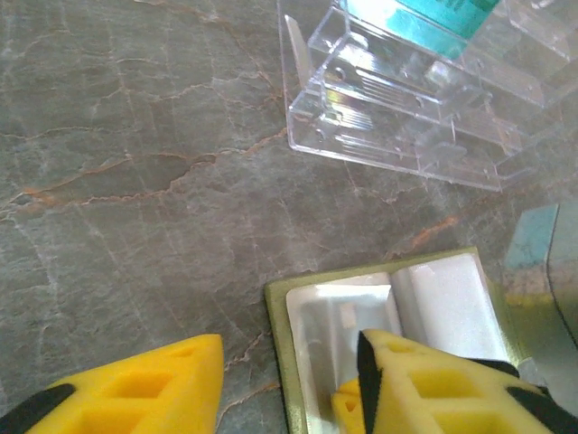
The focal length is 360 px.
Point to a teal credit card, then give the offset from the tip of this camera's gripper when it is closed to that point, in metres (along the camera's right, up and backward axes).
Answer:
[424,16], offset (0.070, 0.137, -0.085)

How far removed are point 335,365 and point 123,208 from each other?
115 mm

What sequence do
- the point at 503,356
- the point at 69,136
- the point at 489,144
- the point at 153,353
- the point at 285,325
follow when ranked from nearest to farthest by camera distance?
the point at 153,353
the point at 69,136
the point at 285,325
the point at 503,356
the point at 489,144

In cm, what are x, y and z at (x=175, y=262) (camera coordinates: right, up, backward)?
(-4.3, -1.8, -14.1)

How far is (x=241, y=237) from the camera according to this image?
159 mm

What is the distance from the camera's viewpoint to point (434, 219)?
9.17 inches

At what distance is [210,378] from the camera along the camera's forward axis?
82mm

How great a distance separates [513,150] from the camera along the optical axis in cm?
27.5

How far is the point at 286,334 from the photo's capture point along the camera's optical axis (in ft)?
0.515

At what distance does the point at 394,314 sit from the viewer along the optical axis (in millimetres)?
186

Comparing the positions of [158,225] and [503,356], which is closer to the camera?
[158,225]

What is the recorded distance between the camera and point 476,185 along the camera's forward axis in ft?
0.881

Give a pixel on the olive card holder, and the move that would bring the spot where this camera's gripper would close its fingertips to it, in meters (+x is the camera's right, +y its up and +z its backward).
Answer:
[439, 306], offset (0.087, -0.015, -0.107)

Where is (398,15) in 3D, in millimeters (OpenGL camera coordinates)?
(56, 99, -173)

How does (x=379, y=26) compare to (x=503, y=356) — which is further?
(x=503, y=356)

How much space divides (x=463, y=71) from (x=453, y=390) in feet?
0.658

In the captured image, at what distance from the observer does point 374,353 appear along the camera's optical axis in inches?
2.96

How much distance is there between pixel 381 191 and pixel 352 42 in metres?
0.085

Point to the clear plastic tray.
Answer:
(406, 136)

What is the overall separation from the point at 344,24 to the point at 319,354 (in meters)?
0.152
